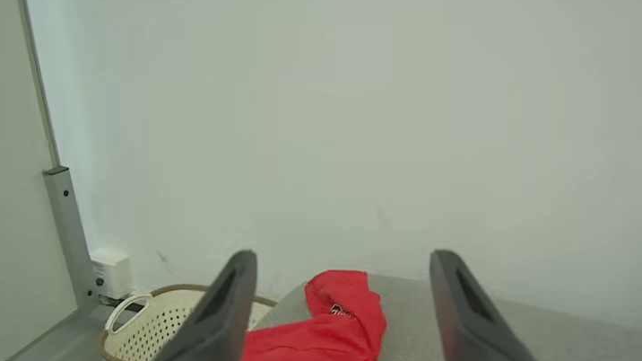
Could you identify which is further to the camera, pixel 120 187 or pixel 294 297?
pixel 120 187

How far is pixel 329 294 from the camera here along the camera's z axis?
16.49 inches

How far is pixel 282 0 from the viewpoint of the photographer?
2.068 ft

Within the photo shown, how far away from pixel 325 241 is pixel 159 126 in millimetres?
351

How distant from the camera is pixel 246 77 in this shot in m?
0.68

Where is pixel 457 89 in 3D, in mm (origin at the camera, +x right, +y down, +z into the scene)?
(175, -116, 567)

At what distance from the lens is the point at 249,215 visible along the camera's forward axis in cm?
74.0

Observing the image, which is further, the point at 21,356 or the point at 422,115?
the point at 21,356

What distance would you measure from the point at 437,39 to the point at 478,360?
0.55 meters

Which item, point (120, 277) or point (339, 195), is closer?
point (339, 195)

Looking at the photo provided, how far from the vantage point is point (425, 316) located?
0.43 meters

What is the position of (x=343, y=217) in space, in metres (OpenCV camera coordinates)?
(0.034, 0.058, 0.671)

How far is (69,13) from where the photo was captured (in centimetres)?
78.2

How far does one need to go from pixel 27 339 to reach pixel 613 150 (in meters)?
0.96

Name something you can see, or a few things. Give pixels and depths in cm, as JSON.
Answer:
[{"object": "small dark tag", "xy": [342, 311], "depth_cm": 39.6}]

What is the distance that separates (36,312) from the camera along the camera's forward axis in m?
0.77

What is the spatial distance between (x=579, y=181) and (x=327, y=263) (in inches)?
14.92

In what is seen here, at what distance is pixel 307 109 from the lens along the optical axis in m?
0.66
